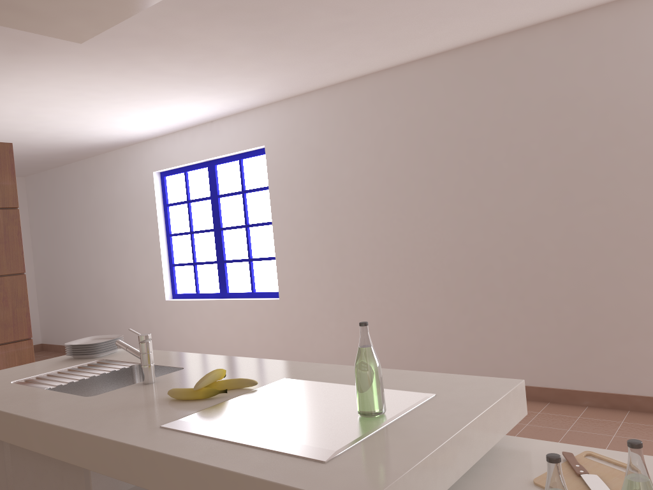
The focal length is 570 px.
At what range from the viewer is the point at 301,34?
3468 millimetres

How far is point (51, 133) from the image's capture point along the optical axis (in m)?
5.51

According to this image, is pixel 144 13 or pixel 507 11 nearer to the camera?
pixel 144 13

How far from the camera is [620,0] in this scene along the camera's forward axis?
339 centimetres

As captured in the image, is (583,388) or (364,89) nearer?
(583,388)

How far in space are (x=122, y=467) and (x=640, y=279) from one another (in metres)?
3.17

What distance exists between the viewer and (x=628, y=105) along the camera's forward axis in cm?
340

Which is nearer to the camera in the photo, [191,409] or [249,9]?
[191,409]

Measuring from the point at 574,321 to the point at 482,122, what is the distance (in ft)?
4.86

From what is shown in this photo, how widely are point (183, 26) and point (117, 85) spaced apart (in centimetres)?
122

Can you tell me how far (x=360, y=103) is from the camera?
456 centimetres

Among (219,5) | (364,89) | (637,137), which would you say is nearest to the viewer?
(219,5)

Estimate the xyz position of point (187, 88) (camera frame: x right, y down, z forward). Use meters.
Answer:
(-1.08, -1.22, 4.39)

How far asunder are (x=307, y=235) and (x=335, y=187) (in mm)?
520

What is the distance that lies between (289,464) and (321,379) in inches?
26.0

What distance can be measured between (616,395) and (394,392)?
2.61m

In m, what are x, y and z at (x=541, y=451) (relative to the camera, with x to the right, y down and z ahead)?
(0.56, 0.54, 1.47)

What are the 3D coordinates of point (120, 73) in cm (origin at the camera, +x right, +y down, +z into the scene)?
(-141, -118, 387)

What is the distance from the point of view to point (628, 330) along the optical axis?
3489 millimetres

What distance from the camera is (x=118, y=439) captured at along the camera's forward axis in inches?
55.5

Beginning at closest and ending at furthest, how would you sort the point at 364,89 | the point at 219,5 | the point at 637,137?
the point at 219,5
the point at 637,137
the point at 364,89

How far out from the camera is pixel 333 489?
40.3 inches

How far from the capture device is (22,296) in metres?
3.43
